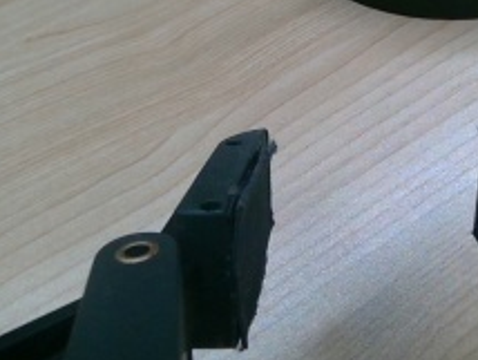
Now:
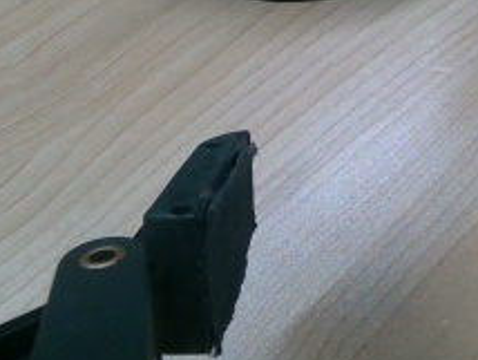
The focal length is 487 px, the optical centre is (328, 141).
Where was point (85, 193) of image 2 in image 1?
hidden
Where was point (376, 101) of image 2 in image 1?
out of view
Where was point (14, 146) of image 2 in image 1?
[156, 123]
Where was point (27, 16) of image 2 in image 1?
[174, 6]
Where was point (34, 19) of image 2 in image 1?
[180, 9]
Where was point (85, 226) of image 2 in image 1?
hidden
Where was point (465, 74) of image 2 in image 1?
out of view
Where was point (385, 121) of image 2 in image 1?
out of view
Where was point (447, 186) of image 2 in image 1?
out of view
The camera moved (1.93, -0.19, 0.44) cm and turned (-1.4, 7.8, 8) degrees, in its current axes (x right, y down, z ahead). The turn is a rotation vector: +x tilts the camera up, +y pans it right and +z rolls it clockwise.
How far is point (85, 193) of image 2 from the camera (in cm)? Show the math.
In image 1: hidden, so can't triangulate
Depth ≈ 15.3 cm
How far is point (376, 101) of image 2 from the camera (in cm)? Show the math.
In image 1: out of view, so can't triangulate
Depth ≈ 16.4 cm
